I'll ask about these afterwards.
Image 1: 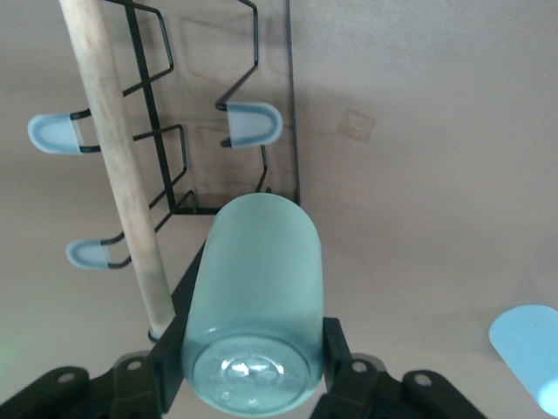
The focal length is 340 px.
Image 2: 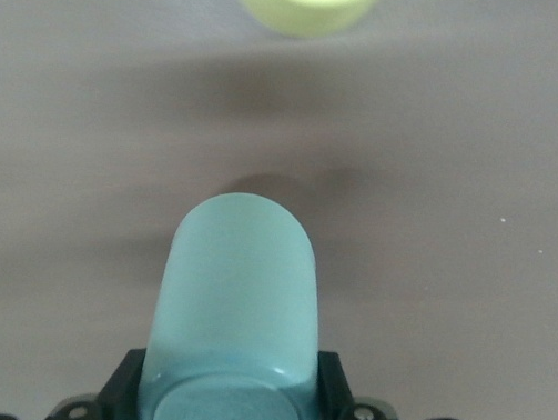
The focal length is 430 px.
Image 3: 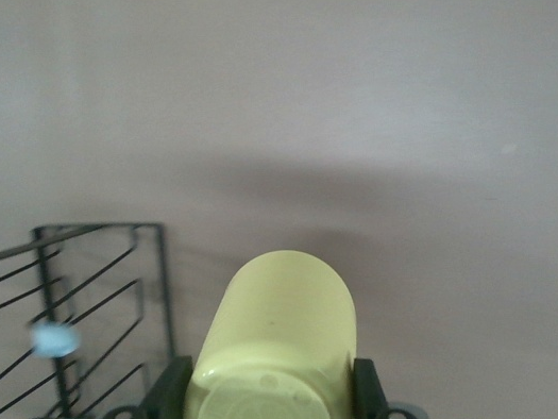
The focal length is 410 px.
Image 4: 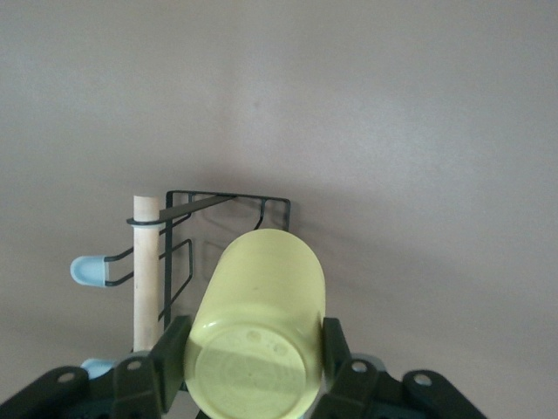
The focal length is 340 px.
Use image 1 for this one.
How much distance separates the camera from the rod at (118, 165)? 0.142 m
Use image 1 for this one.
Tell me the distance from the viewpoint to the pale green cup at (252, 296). 0.133 m
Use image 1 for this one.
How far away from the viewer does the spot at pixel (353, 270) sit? 0.362 m
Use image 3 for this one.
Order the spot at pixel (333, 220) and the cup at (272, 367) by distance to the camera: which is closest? The cup at (272, 367)
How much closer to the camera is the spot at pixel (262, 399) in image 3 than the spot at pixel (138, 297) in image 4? 0.062 m
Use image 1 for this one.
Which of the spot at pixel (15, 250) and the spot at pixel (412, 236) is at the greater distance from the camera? The spot at pixel (15, 250)
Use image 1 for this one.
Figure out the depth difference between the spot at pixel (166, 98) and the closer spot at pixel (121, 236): 0.112 m
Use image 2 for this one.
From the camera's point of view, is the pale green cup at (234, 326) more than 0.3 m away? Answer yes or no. No
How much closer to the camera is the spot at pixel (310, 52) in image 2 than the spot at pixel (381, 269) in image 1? 0.153 m
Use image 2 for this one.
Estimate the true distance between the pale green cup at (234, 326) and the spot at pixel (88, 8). 0.161 m
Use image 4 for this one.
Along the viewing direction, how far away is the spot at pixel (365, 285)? 0.351 m
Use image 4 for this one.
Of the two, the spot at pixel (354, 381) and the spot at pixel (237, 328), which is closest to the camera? The spot at pixel (354, 381)
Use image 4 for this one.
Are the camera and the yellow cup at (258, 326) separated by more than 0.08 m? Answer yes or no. Yes
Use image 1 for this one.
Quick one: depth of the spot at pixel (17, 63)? 0.304 m
